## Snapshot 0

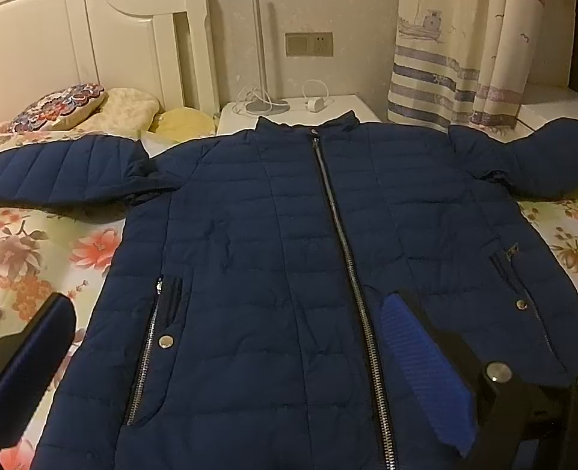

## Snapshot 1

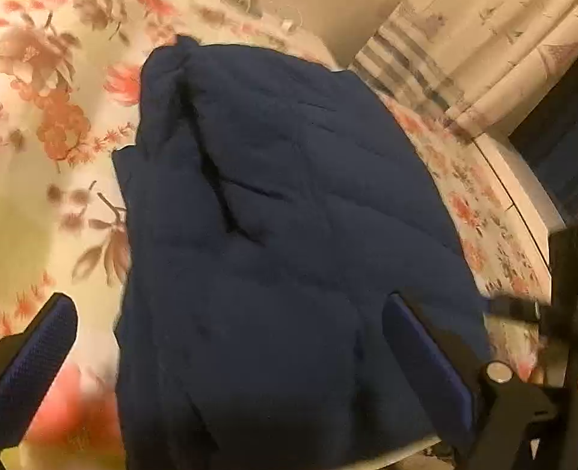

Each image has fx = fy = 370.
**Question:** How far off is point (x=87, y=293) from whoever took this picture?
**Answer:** 184 millimetres

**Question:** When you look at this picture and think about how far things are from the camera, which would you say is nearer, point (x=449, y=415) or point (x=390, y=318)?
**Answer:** Point (x=449, y=415)

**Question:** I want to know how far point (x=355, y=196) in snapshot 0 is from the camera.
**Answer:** 475 millimetres

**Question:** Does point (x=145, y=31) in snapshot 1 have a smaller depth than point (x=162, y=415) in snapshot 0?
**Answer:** No

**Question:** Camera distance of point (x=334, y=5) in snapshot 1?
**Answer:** 1174 millimetres

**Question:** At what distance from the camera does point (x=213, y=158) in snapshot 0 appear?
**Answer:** 565 millimetres

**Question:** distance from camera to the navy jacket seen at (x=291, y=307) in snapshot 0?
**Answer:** 327 millimetres

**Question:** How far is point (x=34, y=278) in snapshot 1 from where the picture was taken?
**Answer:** 166 millimetres

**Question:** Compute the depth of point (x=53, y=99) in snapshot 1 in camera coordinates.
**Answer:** 210 millimetres

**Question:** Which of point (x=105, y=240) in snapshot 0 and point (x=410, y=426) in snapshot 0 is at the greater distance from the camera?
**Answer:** Point (x=105, y=240) in snapshot 0

